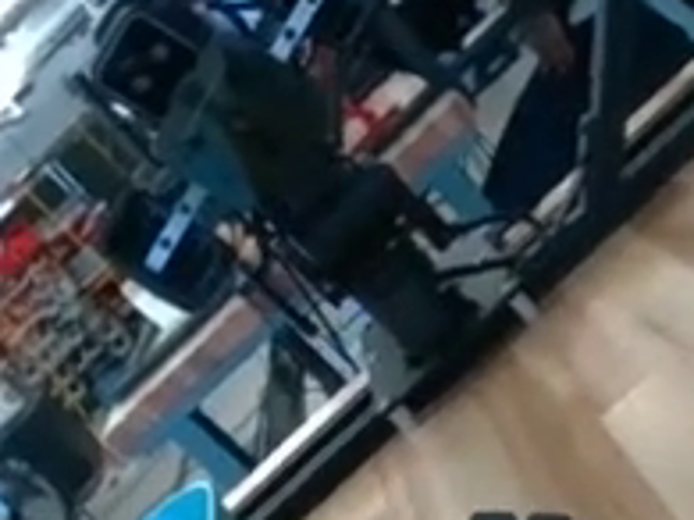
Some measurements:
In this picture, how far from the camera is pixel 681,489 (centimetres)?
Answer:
roughly 47 centimetres
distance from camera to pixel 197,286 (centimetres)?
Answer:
roughly 62 centimetres
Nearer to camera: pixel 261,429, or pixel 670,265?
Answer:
pixel 670,265
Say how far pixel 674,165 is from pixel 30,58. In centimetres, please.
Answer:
roughly 469 centimetres
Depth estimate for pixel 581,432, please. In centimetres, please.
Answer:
roughly 59 centimetres
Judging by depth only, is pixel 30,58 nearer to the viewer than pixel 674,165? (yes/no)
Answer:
no
